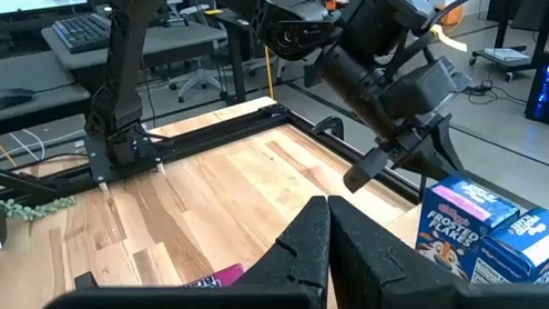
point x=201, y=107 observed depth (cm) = 328
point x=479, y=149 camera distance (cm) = 244
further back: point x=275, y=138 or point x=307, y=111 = point x=307, y=111
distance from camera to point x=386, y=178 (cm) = 62
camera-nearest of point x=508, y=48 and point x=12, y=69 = point x=12, y=69
